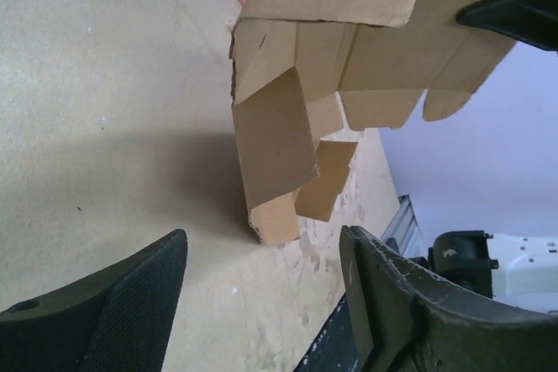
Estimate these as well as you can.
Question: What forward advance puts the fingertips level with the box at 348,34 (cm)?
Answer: about 18.2 cm

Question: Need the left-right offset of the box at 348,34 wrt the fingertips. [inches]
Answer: 2.2 in to the right

